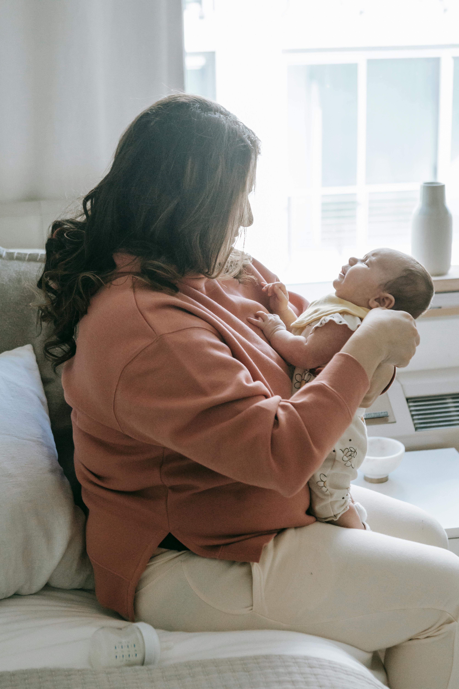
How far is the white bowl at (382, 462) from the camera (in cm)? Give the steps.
Opposite edges: (386, 437), (373, 483)
Real size ≈ 13.7 cm
Size in pixels = √((386 - 373)² + (483 - 437)²) = 48 px
Focal length ≈ 570 px
Distance from the camera = focal length × real size / size in pixels = 570 × 13.7 / 48 = 162.7 cm
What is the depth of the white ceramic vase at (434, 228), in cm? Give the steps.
Opposite edges: (433, 181), (431, 275)
Real size ≈ 32.1 cm
Size in pixels = √((433 - 431)² + (275 - 181)²) = 94 px
Distance from the camera = focal length × real size / size in pixels = 570 × 32.1 / 94 = 194.6 cm
